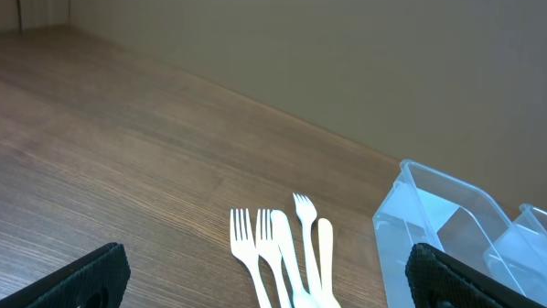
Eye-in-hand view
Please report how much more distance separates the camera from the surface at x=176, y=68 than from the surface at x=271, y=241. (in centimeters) approx. 28.9 centimeters
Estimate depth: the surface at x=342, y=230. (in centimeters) approx. 38.5 centimeters
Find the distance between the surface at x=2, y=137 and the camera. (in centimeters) approx. 31.5 centimeters
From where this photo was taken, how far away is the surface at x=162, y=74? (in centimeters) approx. 56.9 centimeters
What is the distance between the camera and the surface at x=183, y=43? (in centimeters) approx. 59.4 centimeters
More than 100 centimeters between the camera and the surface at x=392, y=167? no
